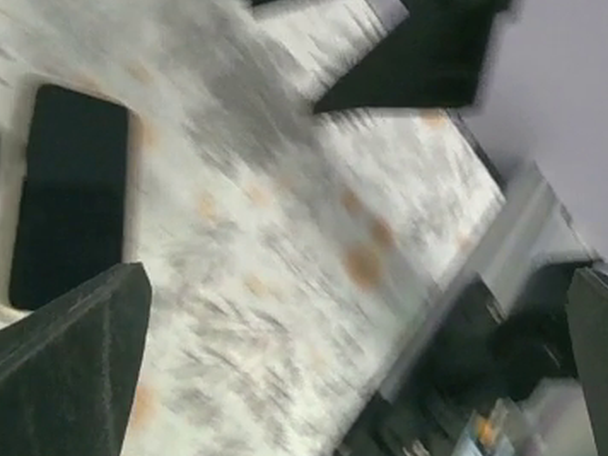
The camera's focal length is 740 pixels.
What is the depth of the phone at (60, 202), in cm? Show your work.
True span ≈ 7.1 cm
Edges: (3, 197), (132, 209)
Apparent span = √((132 - 3)² + (209 - 197)²) = 130 px
Depth = focal length · true span / apparent span = 740 · 7.1 / 130 = 40.4 cm
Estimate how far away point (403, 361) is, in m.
0.568
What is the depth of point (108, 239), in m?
0.428
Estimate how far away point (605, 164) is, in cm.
79.6
